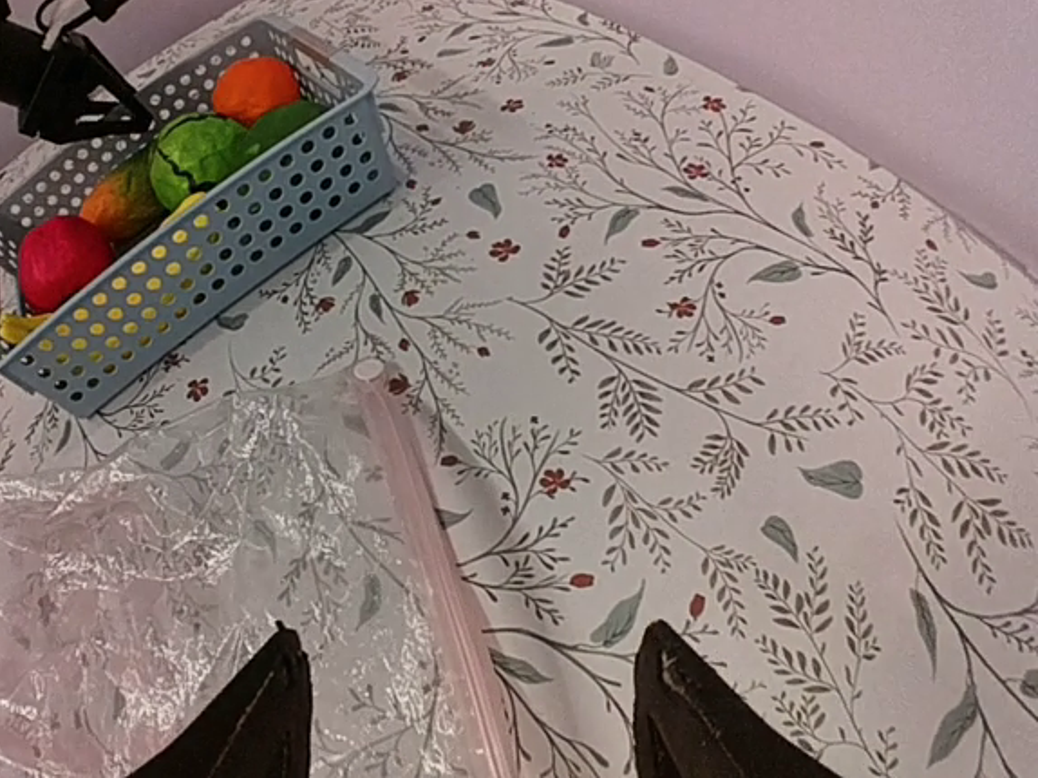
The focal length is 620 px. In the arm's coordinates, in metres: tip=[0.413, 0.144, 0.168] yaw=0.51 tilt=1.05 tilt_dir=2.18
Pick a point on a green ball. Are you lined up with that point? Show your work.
Green ball: pixel (199, 152)
Spot straight below the gripper: (543, 686)
Error right in the image ≈ -0.188 m
Error up in the image ≈ 0.301 m
Image right, in the arm's axes = (cos(yaw), sin(yaw)) = (cos(0.51), sin(0.51)) = (0.873, 0.488)
Image up, in the arm's axes = (-sin(yaw), cos(yaw)) = (-0.488, 0.873)
Move = error right × image right + error up × image up = -0.188 × (0.873, 0.488) + 0.301 × (-0.488, 0.873) = (-0.311, 0.171) m
Goal = tip + move = (0.413, 0.144) + (-0.311, 0.171) = (0.102, 0.315) m
Distance to move = √((-0.311)² + 0.171²) = 0.355 m
Lined up (within 0.02 m)? 0.355 ≥ 0.02, so no
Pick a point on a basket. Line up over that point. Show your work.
Basket: pixel (333, 170)
Spot straight below the gripper: (543, 686)
Error right in the image ≈ -0.097 m
Error up in the image ≈ 0.279 m
Image right, in the arm's axes = (cos(yaw), sin(yaw)) = (cos(0.51), sin(0.51)) = (0.873, 0.488)
Image up, in the arm's axes = (-sin(yaw), cos(yaw)) = (-0.488, 0.873)
Move = error right × image right + error up × image up = -0.097 × (0.873, 0.488) + 0.279 × (-0.488, 0.873) = (-0.221, 0.196) m
Goal = tip + move = (0.413, 0.144) + (-0.221, 0.196) = (0.192, 0.340) m
Distance to move = √((-0.221)² + 0.196²) = 0.295 m
Already lined up (within 0.02 m)? 0.295 ≥ 0.02, so no
